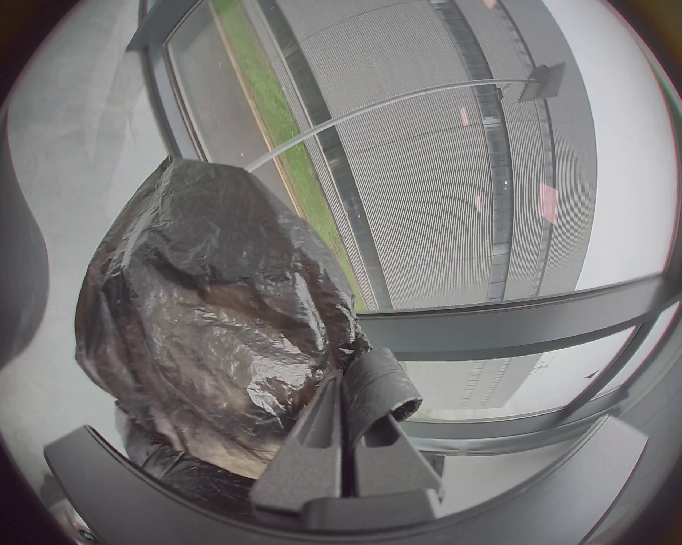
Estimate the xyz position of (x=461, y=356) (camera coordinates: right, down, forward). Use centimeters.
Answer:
(35.8, 25.1, 47.2)

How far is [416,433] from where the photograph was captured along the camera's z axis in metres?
1.331

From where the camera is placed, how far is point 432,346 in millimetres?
524

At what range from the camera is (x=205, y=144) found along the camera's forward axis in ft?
1.661

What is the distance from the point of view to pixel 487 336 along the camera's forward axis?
46.5cm

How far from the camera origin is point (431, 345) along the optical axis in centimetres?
52.8

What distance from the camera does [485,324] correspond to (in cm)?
50.0

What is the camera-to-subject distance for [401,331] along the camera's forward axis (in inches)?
24.22

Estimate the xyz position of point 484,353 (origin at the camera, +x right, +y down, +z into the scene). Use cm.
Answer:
(42.0, 23.7, 44.2)

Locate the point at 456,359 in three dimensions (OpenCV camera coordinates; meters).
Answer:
(0.347, 0.260, 0.479)

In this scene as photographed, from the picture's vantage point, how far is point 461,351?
0.471 metres

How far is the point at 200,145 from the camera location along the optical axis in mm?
499
